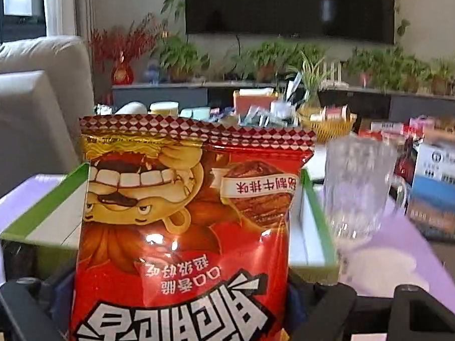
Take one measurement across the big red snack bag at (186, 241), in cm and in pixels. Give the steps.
Actual size ≈ 6.5 cm
Edge pixels: (79, 236), (287, 247)
Size in pixels = sqrt((287 - 79)^2 + (247 - 236)^2) = 208 px
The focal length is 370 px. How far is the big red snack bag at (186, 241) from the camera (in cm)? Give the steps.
Depth = focal length * actual size / size in pixels = 370 * 6.5 / 208 = 11.6 cm
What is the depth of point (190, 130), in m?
0.116
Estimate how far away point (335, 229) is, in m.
0.393
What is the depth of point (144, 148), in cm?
11.6
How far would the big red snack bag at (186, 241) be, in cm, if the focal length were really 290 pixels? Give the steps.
Depth = focal length * actual size / size in pixels = 290 * 6.5 / 208 = 9.1 cm
